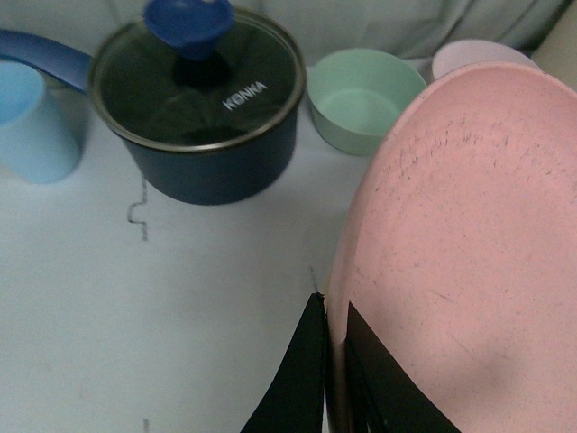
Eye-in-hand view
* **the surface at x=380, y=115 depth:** 389 millimeters
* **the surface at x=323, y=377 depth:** 70 millimeters
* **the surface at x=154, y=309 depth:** 282 millimeters
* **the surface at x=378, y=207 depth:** 128 millimeters
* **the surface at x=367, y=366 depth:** 72 millimeters
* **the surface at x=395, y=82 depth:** 375 millimeters
